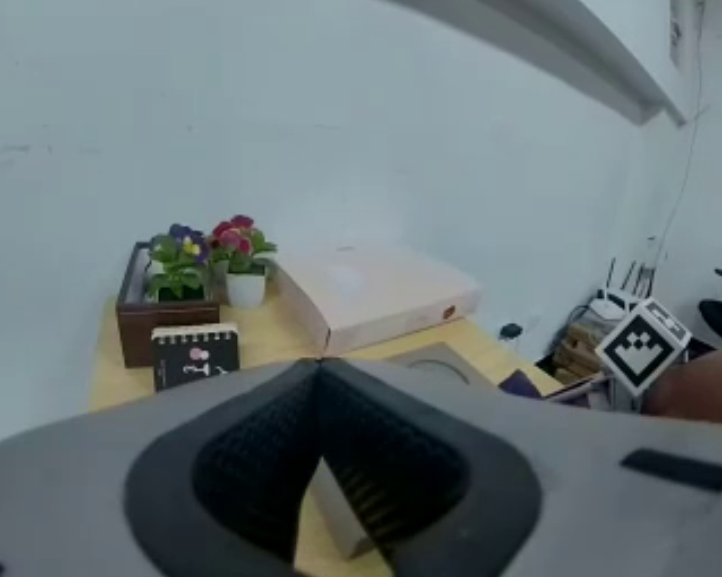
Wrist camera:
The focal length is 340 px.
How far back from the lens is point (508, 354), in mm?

570

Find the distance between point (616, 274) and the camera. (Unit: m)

1.97

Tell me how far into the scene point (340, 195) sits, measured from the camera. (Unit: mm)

662

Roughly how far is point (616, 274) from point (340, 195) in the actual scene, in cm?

211

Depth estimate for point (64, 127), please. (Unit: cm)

35

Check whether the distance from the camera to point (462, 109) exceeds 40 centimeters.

yep

